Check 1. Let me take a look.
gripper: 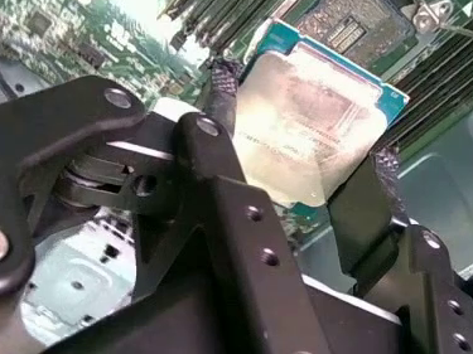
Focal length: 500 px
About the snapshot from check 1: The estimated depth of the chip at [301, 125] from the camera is 14 centimetres.
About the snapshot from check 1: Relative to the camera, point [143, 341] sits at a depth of 6 centimetres.
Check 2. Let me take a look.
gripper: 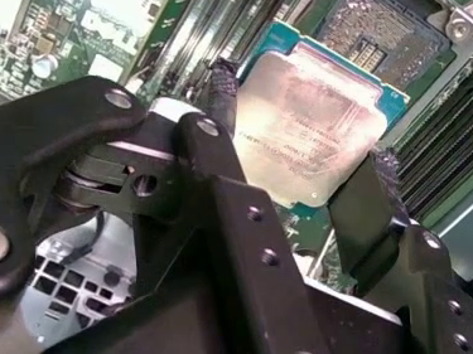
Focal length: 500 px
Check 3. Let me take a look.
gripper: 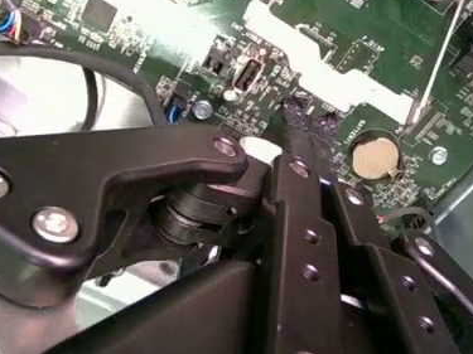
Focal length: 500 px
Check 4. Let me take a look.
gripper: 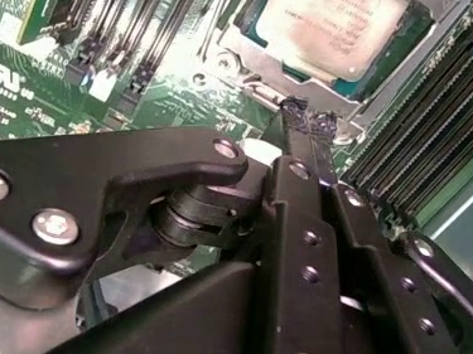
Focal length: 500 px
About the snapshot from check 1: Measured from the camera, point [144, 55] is 29 centimetres away.
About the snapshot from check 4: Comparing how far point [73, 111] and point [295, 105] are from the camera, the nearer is point [295, 105].
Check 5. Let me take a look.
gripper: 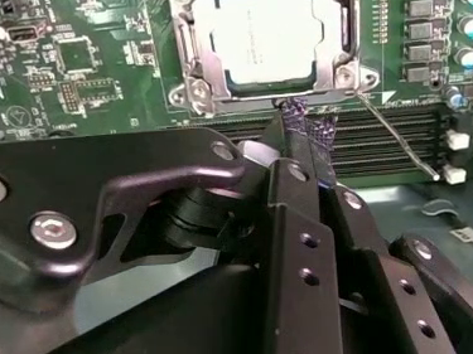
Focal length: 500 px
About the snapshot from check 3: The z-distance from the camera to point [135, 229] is 11 centimetres.
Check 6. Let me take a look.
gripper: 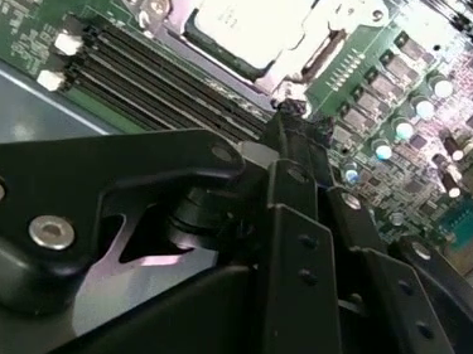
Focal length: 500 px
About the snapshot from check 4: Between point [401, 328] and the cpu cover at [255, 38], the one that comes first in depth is point [401, 328].
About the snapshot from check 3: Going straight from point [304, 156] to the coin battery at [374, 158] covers 8 centimetres.
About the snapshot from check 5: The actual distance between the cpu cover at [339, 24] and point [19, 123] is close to 17 centimetres.
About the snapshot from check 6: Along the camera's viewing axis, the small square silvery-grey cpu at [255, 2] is 21 centimetres out.
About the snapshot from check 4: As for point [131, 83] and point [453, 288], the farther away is point [131, 83].
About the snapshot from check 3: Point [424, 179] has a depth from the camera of 22 centimetres.
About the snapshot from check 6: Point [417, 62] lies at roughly 23 centimetres from the camera.
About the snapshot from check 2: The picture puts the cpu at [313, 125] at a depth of 14 centimetres.
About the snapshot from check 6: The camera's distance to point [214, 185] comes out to 11 centimetres.
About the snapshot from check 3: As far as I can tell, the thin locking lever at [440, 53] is 18 centimetres from the camera.
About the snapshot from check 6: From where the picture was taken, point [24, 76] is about 25 centimetres away.
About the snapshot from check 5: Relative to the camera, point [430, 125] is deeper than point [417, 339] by 17 centimetres.
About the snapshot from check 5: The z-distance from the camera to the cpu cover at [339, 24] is 22 centimetres.
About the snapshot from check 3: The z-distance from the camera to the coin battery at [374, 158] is 21 centimetres.
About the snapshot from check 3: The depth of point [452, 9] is 18 centimetres.
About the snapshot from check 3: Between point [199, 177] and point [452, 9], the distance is 13 centimetres.
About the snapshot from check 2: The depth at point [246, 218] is 8 centimetres.
